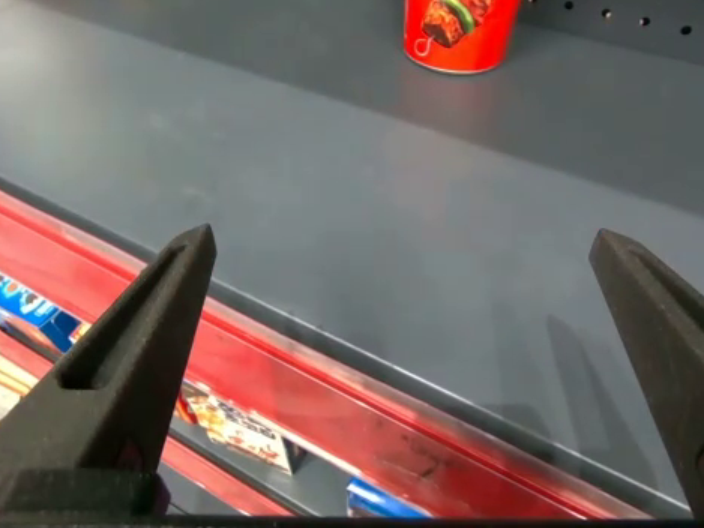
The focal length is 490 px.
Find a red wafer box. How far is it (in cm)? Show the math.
Position in the image: (458, 20)
Endpoints: (406, 30), (511, 30)
Apparent size = 511 - 406 = 105 px
Physical size ~ 6.0 cm
Distance = focal length * physical size / apparent size = 490 * 6.0 / 105 = 28.0 cm
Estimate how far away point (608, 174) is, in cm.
22.9
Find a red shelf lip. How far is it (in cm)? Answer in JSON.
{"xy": [419, 453], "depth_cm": 16.3}
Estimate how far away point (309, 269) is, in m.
0.194
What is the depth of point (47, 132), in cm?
24.6
